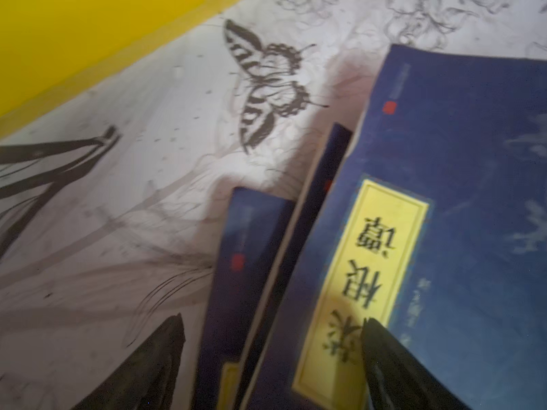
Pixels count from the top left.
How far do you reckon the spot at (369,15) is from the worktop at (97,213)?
Approx. 23.1 centimetres

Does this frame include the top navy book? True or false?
True

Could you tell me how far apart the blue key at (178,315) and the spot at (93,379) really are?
I'd need a view that shows the blue key, and this one doesn't.

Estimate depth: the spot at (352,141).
Approx. 11.5 centimetres

